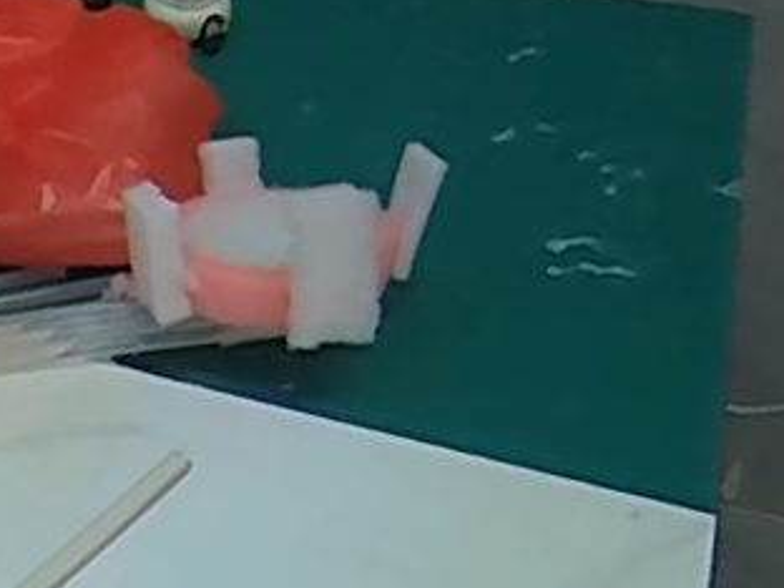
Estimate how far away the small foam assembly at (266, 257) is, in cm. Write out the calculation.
Opposite edges: (124, 196), (434, 206)
Actual size ≈ 13.1 cm
Apparent size = sqrt((434 - 124)^2 + (206 - 196)^2) = 310 px
Focal length ≈ 1410 px
Depth = focal length * actual size / apparent size = 1410 * 13.1 / 310 = 59.6 cm
